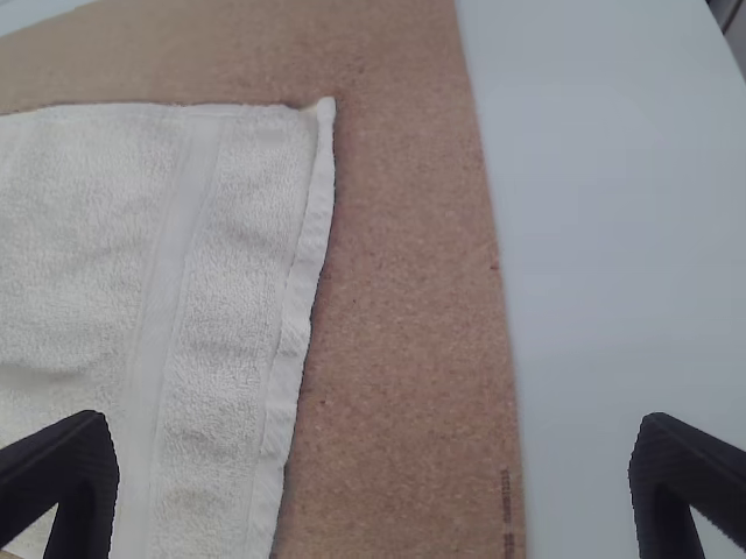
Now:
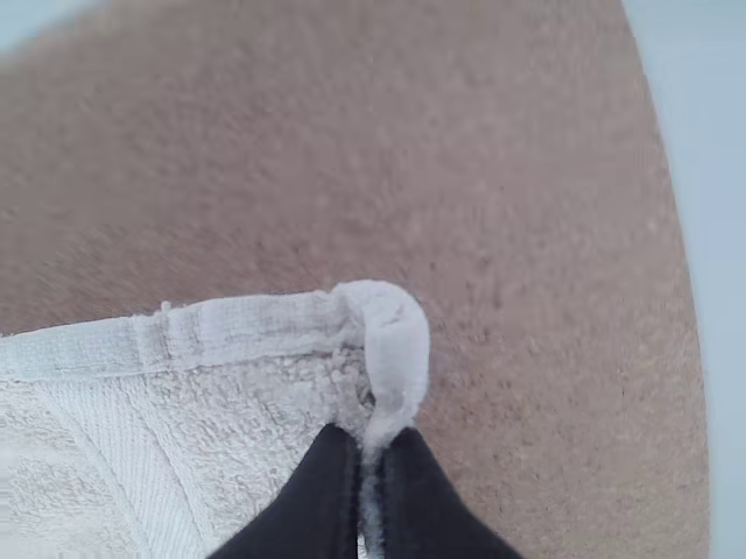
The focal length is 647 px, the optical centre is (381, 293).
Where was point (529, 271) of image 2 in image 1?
[379, 56]
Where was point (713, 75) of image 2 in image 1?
out of view
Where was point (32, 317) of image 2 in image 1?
[130, 74]
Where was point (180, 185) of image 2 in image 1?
[229, 20]
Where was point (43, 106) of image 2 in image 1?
out of view
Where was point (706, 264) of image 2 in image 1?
[479, 61]
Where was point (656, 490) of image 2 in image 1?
[448, 171]
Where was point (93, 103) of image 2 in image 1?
out of view
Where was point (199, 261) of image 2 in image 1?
[229, 47]
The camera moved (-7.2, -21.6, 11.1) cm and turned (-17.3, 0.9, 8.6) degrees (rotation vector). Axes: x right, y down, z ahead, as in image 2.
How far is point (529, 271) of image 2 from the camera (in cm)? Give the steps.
In image 1: (379, 56)
Lens distortion: too large to triangulate
Depth by eye ≈ 16.8 cm
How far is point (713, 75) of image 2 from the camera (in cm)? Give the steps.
In image 1: out of view, so can't triangulate
Depth by eye ≈ 15.6 cm
